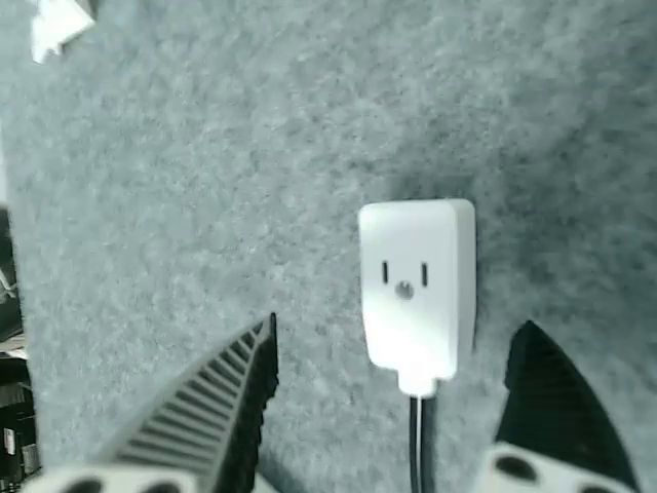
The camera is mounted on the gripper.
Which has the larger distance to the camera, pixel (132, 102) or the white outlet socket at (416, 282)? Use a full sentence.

Out of pixel (132, 102) and the white outlet socket at (416, 282), the one further from the camera is pixel (132, 102).

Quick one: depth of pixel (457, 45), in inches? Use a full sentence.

From the viewpoint of this photo, pixel (457, 45) is 5.9 inches away.

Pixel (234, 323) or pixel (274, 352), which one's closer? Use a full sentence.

Between pixel (274, 352) and pixel (234, 323), the one closer to the camera is pixel (274, 352).

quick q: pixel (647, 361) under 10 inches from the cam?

Yes

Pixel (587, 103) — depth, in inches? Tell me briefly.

The z-distance from the camera to pixel (587, 103) is 5.0 inches.

